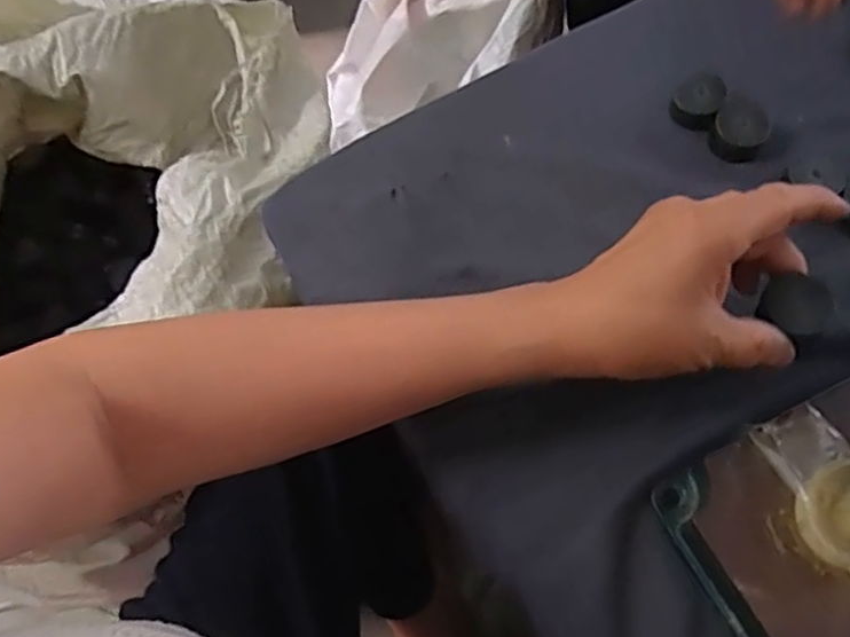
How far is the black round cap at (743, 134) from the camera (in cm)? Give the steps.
Edge pixels: (739, 97), (739, 163)
Real size ≈ 4.0 cm
Size in the image = 163 − 97 = 66 px
Focal length ≈ 740 px
Distance = focal length × real size ÷ size in the image = 740 × 4.0 ÷ 66 = 44.8 cm
